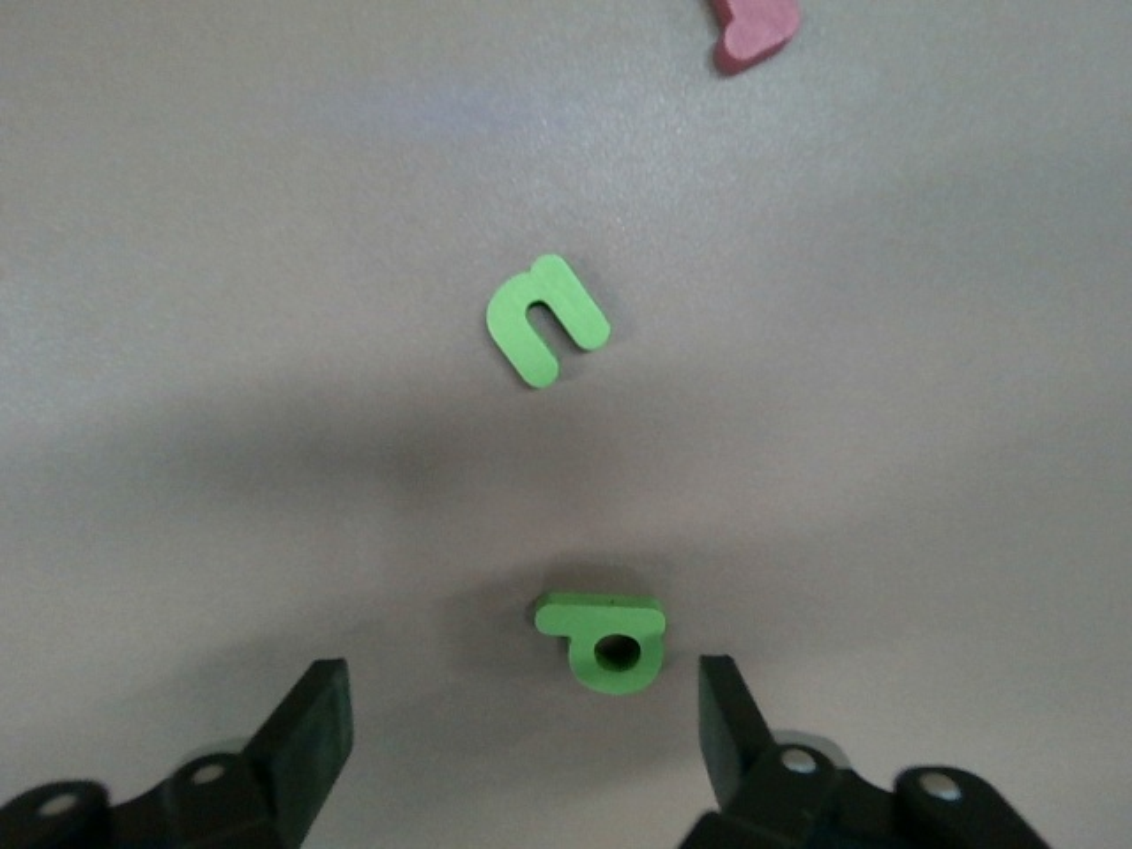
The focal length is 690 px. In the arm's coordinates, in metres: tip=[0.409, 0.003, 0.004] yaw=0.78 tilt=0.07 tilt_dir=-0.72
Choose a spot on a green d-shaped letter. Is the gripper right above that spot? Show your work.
Green d-shaped letter: pixel (614, 632)
Spot straight below the gripper: (527, 649)
Offset right in the picture ≈ 0.022 m
Offset up in the picture ≈ 0.008 m
Picture right, in the arm's axes = (cos(yaw), sin(yaw)) = (cos(0.78), sin(0.78)) = (0.711, 0.703)
Picture up, in the arm's axes = (-sin(yaw), cos(yaw)) = (-0.703, 0.711)
Move = offset right × picture right + offset up × picture up = 0.022 × (0.711, 0.703) + 0.008 × (-0.703, 0.711) = (0.010, 0.021) m
Goal = tip + move = (0.409, 0.003) + (0.010, 0.021) = (0.419, 0.024) m
Distance to move = √(0.010² + 0.021²) = 0.023 m
Lined up (within 0.02 m)? 0.023 ≥ 0.02, so no
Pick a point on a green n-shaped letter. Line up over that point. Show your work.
Green n-shaped letter: pixel (552, 283)
Spot straight below the gripper: (527, 649)
Offset right in the picture ≈ 0.008 m
Offset up in the picture ≈ 0.092 m
Picture right, in the arm's axes = (cos(yaw), sin(yaw)) = (cos(0.78), sin(0.78)) = (0.711, 0.703)
Picture up, in the arm's axes = (-sin(yaw), cos(yaw)) = (-0.703, 0.711)
Move = offset right × picture right + offset up × picture up = 0.008 × (0.711, 0.703) + 0.092 × (-0.703, 0.711) = (-0.059, 0.071) m
Goal = tip + move = (0.409, 0.003) + (-0.059, 0.071) = (0.350, 0.074) m
Distance to move = √((-0.059)² + 0.071²) = 0.092 m
Lined up before the move (within 0.02 m)? 0.092 ≥ 0.02, so no
